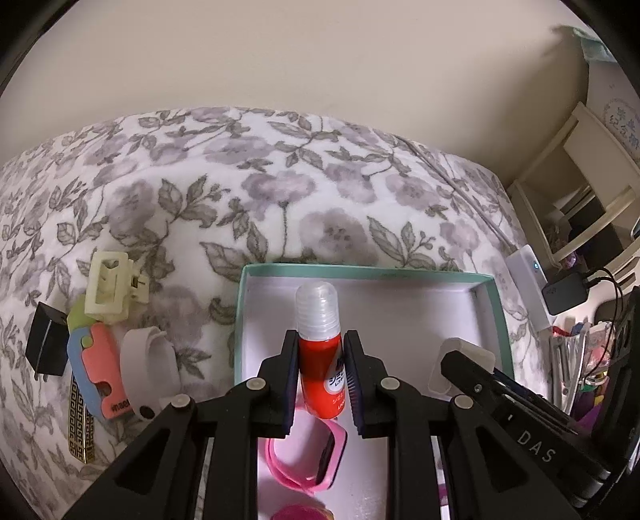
closest between the spot at (415, 327) and the spot at (143, 100) - the spot at (415, 327)
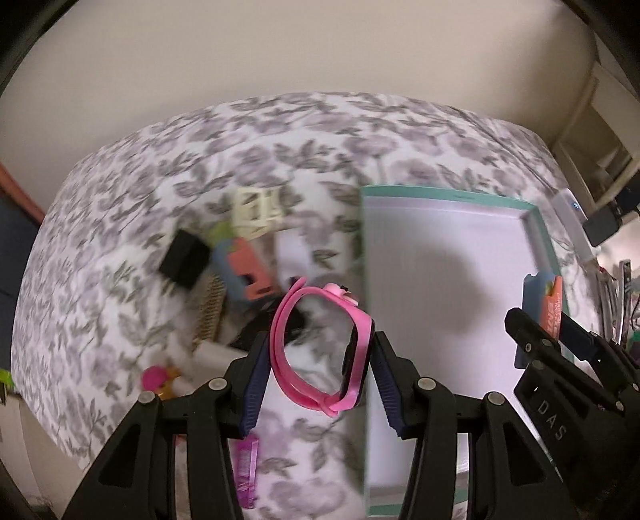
closest between the spot at (430, 123) and the spot at (278, 465) - the spot at (278, 465)
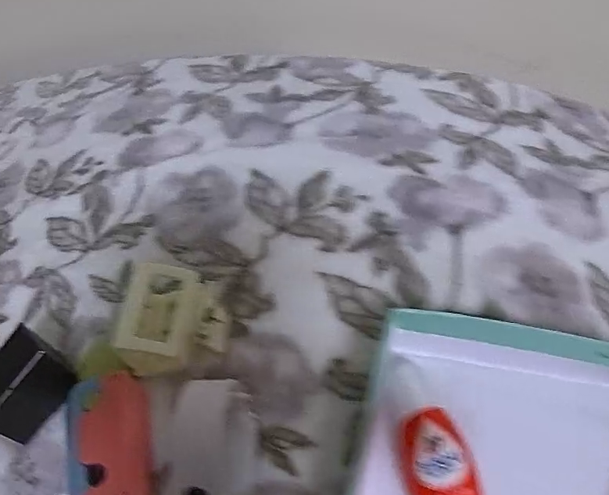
closest between the spot at (390, 258) and the spot at (341, 424) - the spot at (341, 424)
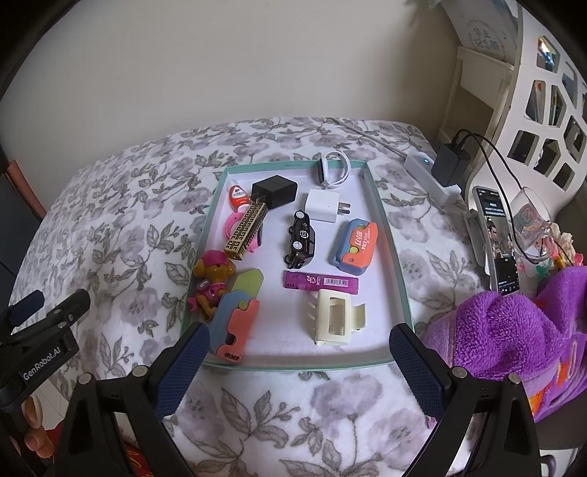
closest between the spot at (207, 192) and the spot at (118, 345) - the spot at (118, 345)
